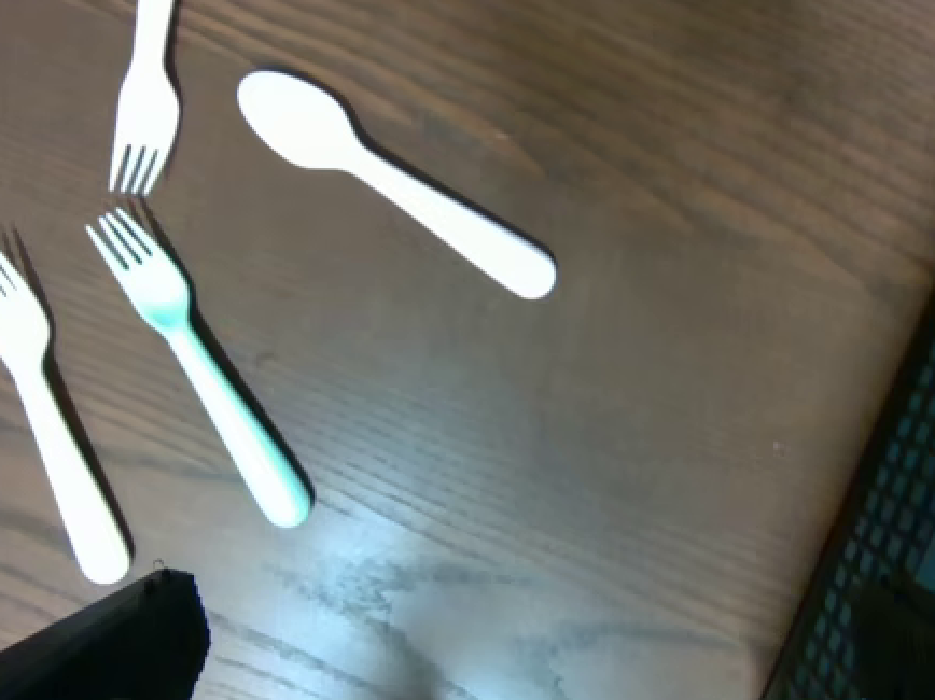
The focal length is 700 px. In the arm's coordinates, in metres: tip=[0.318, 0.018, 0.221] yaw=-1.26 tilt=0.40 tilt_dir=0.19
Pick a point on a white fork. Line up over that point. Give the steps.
White fork: pixel (154, 283)
Spot straight below the gripper: (491, 407)
Gap right in the image: about -0.152 m
Gap up in the image: about 0.056 m
Image right, in the arm's axes = (cos(yaw), sin(yaw)) = (cos(-1.26), sin(-1.26)) = (0.306, -0.952)
Image up, in the arm's axes = (-sin(yaw), cos(yaw)) = (0.952, 0.306)
Move = gap right * image right + gap up * image up = -0.152 * (0.306, -0.952) + 0.056 * (0.952, 0.306) = (0.007, 0.162) m
Target = tip + move = (0.318, 0.018) + (0.007, 0.162) = (0.325, 0.180) m
Length of the move = sqrt(0.007^2 + 0.162^2) = 0.162 m
Lined up to begin with (within 0.02 m)? 0.162 >= 0.02, so no
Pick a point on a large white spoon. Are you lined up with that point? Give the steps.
Large white spoon: pixel (296, 117)
Spot straight below the gripper: (491, 407)
Gap right in the image: about -0.087 m
Gap up in the image: about 0.130 m
Image right, in the arm's axes = (cos(yaw), sin(yaw)) = (cos(-1.26), sin(-1.26)) = (0.306, -0.952)
Image up, in the arm's axes = (-sin(yaw), cos(yaw)) = (0.952, 0.306)
Move = gap right * image right + gap up * image up = -0.087 * (0.306, -0.952) + 0.130 * (0.952, 0.306) = (0.097, 0.123) m
Target = tip + move = (0.318, 0.018) + (0.097, 0.123) = (0.415, 0.141) m
Length of the move = sqrt(0.097^2 + 0.123^2) = 0.157 m
Lined up (within 0.02 m)? 0.157 >= 0.02, so no
